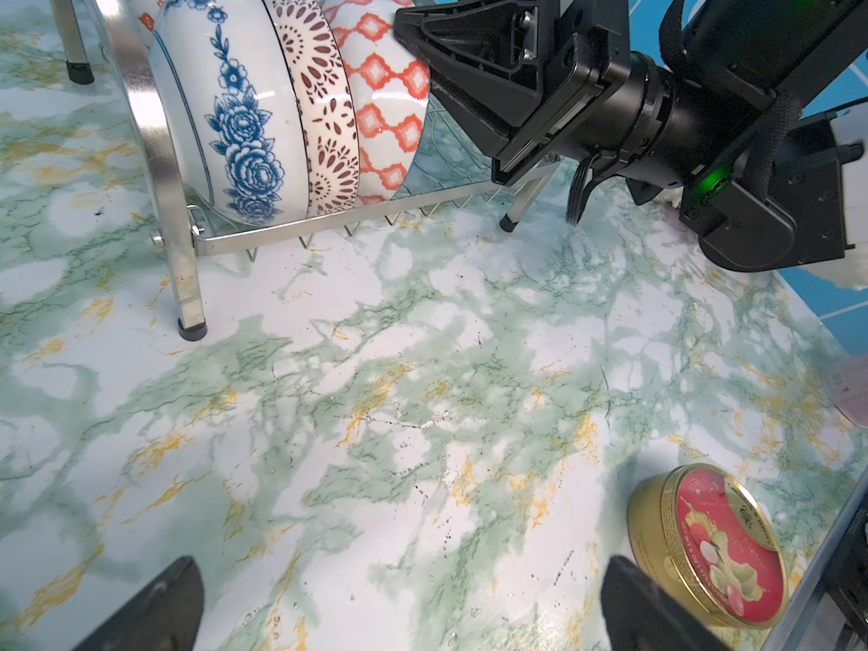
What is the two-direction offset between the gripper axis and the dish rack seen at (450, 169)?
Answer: Right: 0.061 meters; up: 0.046 meters.
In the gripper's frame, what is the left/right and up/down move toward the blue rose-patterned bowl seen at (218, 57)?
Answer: Left: 0.074 meters; up: 0.111 meters.
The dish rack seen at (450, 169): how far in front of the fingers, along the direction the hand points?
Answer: 0.411 meters.
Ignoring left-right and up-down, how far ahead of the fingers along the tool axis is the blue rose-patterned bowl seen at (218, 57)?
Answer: 0.142 meters.
